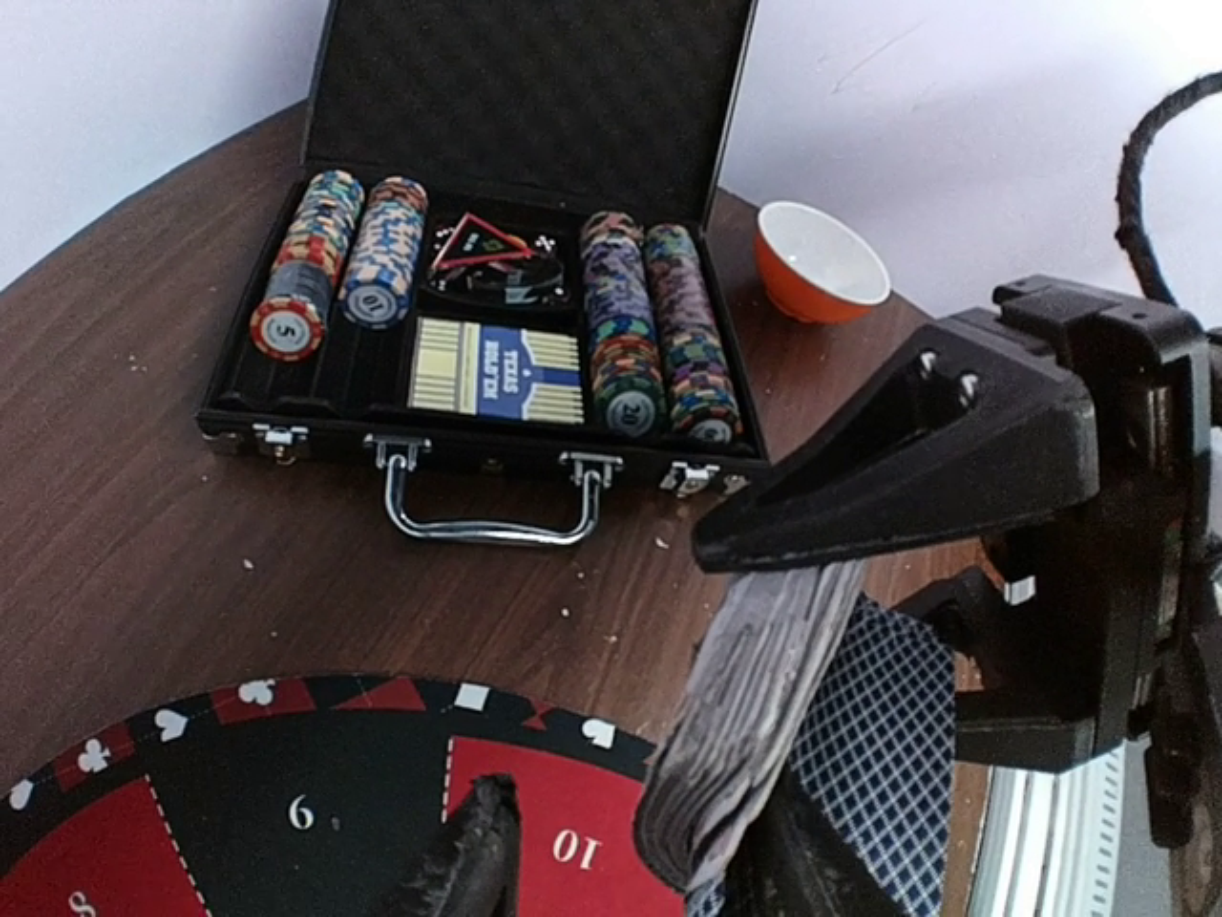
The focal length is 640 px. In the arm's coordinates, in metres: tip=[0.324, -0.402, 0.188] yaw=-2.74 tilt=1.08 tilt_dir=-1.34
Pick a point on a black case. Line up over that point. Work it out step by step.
Black case: at (537, 115)
Spot straight below the gripper: (635, 805)
Error right in the image ≈ -0.046 m
Error up in the image ≈ 0.419 m
Image right, in the arm's axes = (cos(yaw), sin(yaw)) = (cos(-2.74), sin(-2.74)) = (-0.920, -0.391)
Image up, in the arm's axes = (-sin(yaw), cos(yaw)) = (0.391, -0.920)
Move = error right × image right + error up × image up = -0.046 × (-0.920, -0.391) + 0.419 × (0.391, -0.920) = (0.206, -0.367) m
Goal = tip + move = (0.324, -0.402) + (0.206, -0.367) = (0.530, -0.769) m
Length of the move = √(0.206² + (-0.367)²) = 0.421 m
Lined up before the move (within 0.02 m)? 0.421 ≥ 0.02, so no
